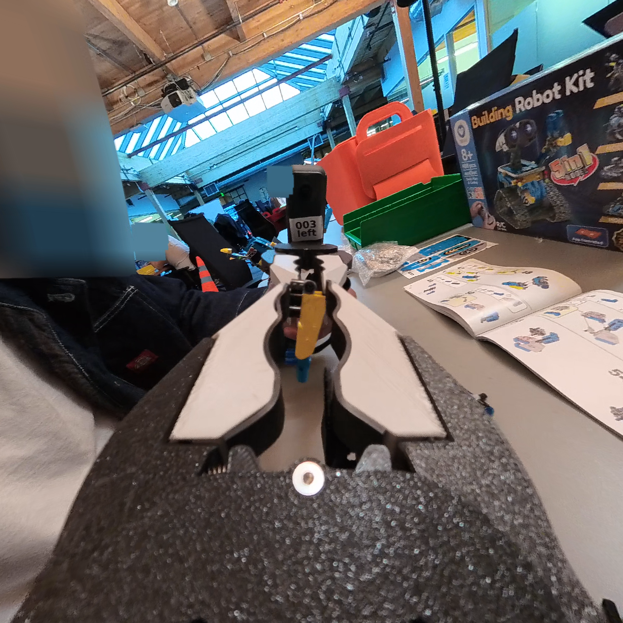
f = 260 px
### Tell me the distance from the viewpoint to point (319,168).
27.5 centimetres

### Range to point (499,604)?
3.8 centimetres

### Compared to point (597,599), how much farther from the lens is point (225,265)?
125.2 centimetres

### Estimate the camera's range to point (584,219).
35.0 centimetres

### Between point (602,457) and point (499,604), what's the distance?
21.1 centimetres

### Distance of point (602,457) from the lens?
16.7 centimetres

